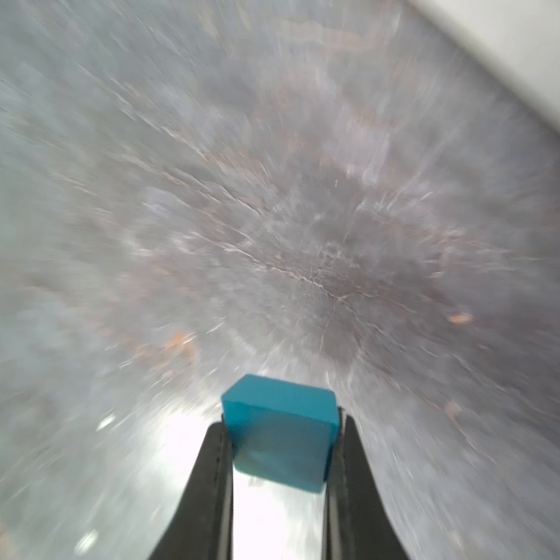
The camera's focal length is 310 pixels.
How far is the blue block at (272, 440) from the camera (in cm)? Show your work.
Real size ≈ 2.5 cm
Edge pixels: (262, 478), (289, 382)
Size in the image = √((289 − 262)² + (478 − 382)²) = 100 px
Distance = focal length × real size ÷ size in the image = 310 × 2.5 ÷ 100 = 7.8 cm
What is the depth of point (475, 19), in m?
0.16
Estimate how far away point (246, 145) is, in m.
0.18
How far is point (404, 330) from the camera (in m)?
0.16
